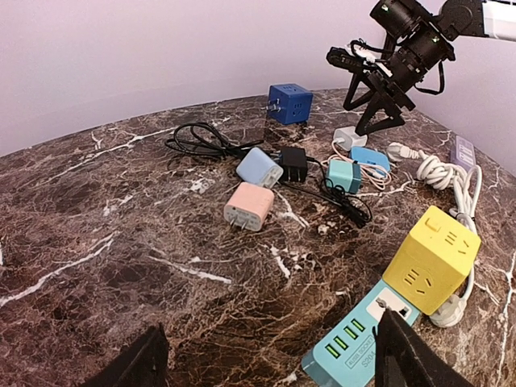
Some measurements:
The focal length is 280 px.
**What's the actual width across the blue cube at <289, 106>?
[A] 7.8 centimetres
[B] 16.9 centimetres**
A

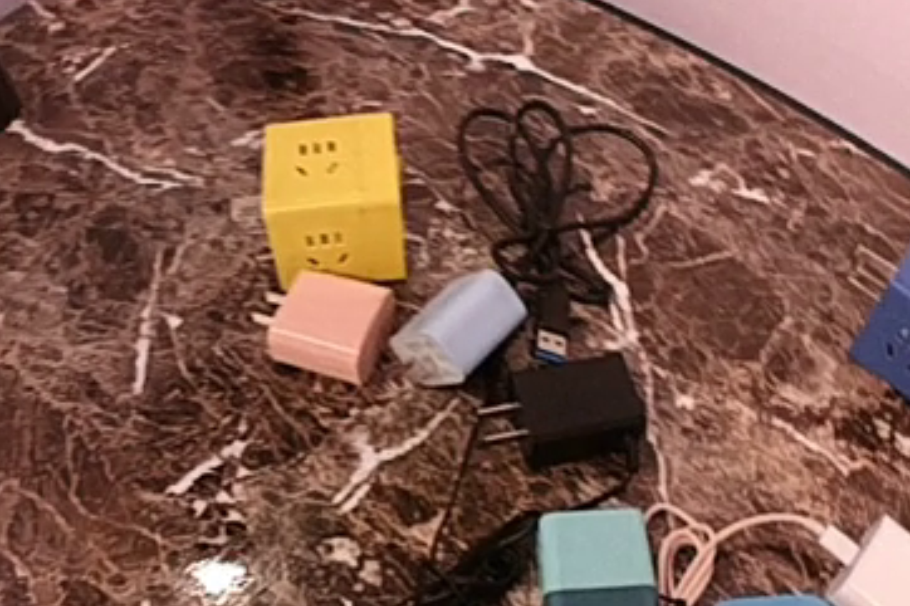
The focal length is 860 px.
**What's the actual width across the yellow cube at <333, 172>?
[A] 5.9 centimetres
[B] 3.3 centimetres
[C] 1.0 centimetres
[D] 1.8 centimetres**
A

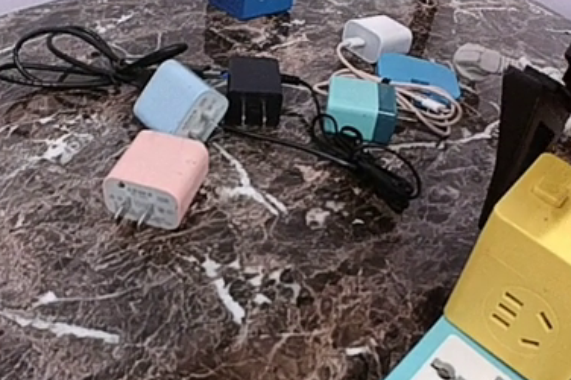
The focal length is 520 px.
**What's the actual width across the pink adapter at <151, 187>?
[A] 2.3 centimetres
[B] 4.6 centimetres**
B

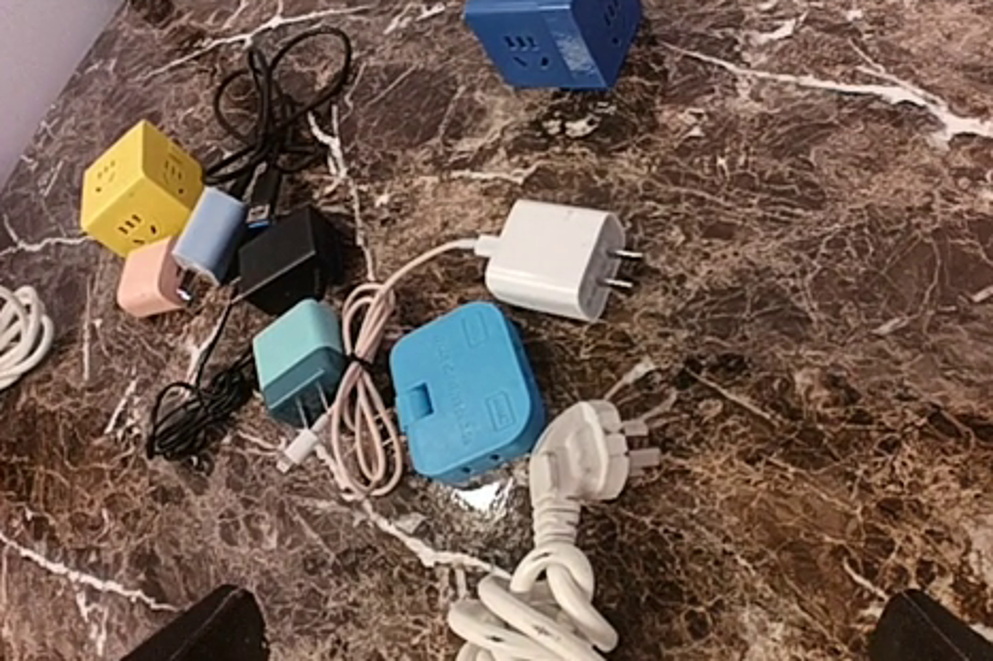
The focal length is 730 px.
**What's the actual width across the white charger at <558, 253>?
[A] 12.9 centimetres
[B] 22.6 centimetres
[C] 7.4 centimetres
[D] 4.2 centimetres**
D

